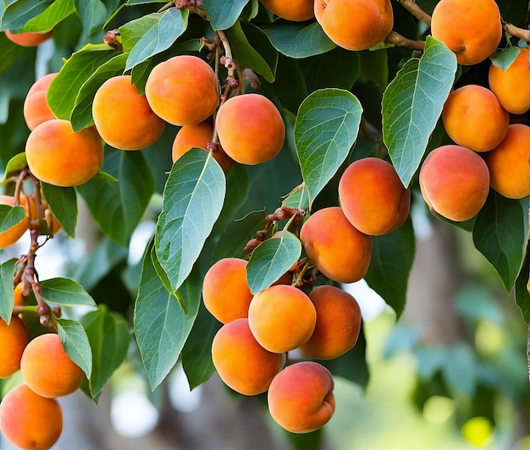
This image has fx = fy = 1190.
how far apart the apricot at (63,153) and the green leaf at (416,106)
Tell me briefly.
Looks like 9.3 inches.

Find the depth of the point at (295,373). Answer in a sentence.
It's 28.1 inches away.

Report the depth value at the green leaf at (416,106). Tell me briefly.
26.7 inches, roughly.

What distance separates the apricot at (63,153) from the camera? Tell me briefly.
About 30.2 inches from the camera.

Along the viewing direction, how far away is the point at (441,52)? Tell me briefly.
Estimated at 26.8 inches.

How far is the point at (441,52) from the point at (439,84)? Tell me briefly.
0.8 inches

Estimate the camera's range to the point at (491,234). Answer in a sentence.
I'd estimate 30.4 inches.

